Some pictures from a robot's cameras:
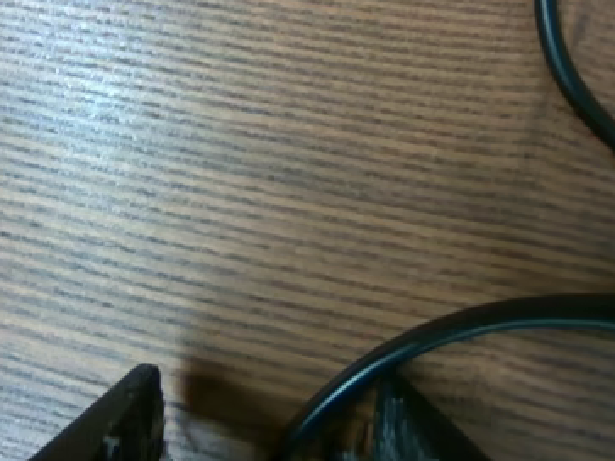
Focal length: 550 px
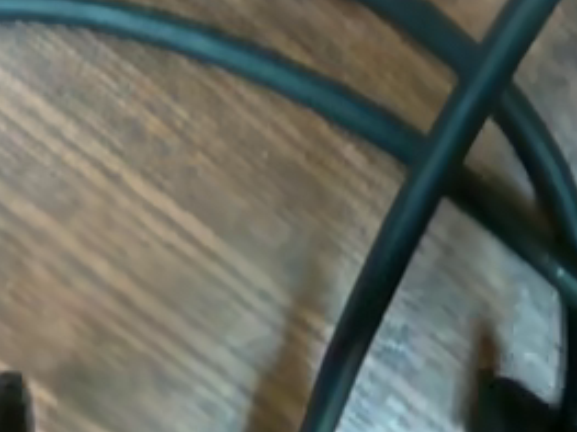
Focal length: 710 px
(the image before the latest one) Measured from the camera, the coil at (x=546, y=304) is 98 mm away.
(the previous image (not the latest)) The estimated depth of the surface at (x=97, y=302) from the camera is 105 mm.
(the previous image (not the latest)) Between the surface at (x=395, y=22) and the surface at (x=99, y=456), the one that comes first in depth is the surface at (x=99, y=456).
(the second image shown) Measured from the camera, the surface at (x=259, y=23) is 79 mm away.
